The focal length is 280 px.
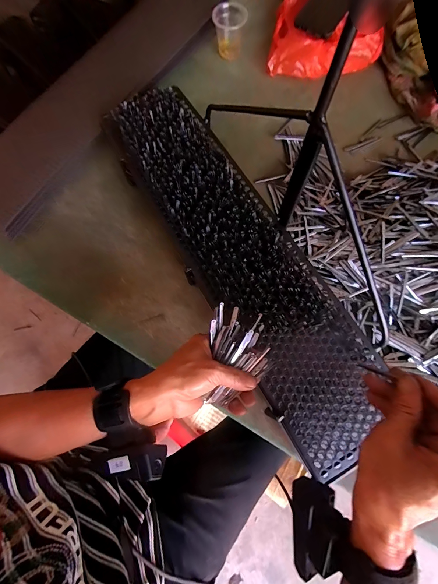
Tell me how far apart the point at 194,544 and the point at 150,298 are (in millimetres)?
349

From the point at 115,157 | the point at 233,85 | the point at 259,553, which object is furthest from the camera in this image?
the point at 259,553

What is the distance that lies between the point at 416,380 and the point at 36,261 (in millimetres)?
509

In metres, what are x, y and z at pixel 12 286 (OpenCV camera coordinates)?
(-0.763, -0.021, 1.026)

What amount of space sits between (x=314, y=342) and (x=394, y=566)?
20.4 cm

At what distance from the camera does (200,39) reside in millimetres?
606

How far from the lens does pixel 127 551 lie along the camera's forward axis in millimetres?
320

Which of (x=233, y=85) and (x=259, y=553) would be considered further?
(x=259, y=553)

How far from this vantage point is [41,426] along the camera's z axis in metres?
0.265

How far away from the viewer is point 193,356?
283 mm

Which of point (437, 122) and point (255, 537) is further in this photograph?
point (255, 537)

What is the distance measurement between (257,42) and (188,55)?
147 mm

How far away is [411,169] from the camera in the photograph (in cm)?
47.6

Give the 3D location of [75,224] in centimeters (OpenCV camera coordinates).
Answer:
(-23.9, -11.3, 46.4)

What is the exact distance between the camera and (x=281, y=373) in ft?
1.123

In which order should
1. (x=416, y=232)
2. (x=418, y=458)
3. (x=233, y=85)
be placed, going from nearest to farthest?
(x=418, y=458) → (x=416, y=232) → (x=233, y=85)

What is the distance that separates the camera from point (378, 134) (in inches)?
20.61

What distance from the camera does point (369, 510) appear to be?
0.204 metres

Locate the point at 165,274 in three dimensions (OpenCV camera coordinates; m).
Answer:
(-0.089, -0.028, 0.457)

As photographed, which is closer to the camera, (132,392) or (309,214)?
(132,392)

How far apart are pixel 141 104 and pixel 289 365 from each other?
46.2 centimetres

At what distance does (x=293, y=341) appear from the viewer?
0.355m

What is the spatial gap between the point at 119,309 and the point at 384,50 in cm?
70.4
